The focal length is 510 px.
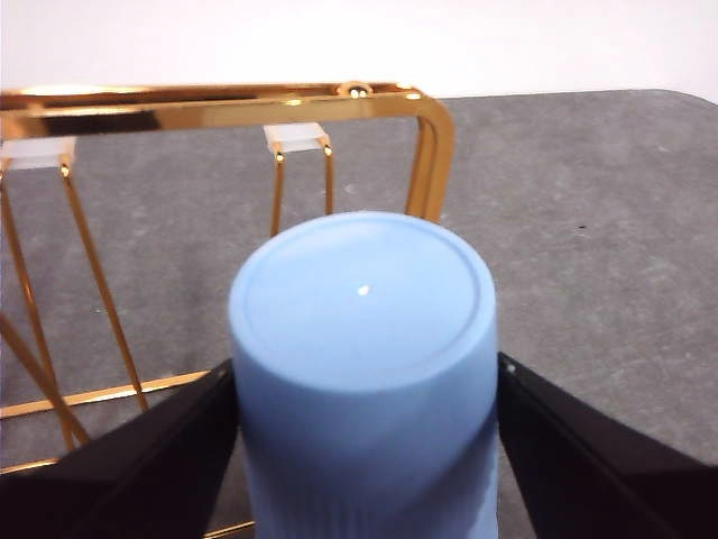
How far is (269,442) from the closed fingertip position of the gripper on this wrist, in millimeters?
38

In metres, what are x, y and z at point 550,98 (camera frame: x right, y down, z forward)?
(0.240, -0.226, 0.673)

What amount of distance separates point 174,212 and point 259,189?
74 millimetres

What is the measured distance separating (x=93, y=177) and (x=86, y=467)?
409 millimetres

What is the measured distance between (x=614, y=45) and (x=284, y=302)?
2.281 feet

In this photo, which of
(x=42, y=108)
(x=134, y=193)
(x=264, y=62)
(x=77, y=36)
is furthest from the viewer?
(x=264, y=62)

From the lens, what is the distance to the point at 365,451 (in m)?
0.094

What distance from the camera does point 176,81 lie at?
52.4 cm

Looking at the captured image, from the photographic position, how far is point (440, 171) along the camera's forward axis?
0.468 feet

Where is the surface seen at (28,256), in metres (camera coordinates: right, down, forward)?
(-0.227, -0.009, 0.343)

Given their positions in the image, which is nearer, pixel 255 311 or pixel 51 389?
pixel 255 311

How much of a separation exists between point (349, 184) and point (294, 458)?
1.229ft

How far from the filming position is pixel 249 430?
107 millimetres

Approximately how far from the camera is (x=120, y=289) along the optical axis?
1.065ft

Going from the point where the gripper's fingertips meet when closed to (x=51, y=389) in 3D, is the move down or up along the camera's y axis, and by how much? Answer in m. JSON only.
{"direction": "down", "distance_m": 0.032}

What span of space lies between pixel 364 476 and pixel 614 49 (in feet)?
2.332

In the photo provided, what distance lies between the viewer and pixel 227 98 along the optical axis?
114 millimetres

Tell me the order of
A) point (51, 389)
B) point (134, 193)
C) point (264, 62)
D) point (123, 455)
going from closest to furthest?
point (123, 455) → point (51, 389) → point (134, 193) → point (264, 62)

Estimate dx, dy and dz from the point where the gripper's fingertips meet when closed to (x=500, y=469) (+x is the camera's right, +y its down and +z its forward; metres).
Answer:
(0.065, 0.071, 0.117)

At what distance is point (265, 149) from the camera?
494 millimetres

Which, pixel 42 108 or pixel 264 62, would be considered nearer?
pixel 42 108

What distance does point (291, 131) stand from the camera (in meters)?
0.172

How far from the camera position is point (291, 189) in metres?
0.441

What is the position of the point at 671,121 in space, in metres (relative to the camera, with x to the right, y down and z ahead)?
(0.386, -0.188, 0.650)

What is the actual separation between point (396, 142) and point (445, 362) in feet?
1.528

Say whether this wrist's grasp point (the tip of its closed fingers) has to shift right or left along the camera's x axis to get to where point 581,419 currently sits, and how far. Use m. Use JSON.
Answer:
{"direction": "right", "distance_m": 0.040}

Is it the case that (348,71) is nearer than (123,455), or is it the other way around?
(123,455)
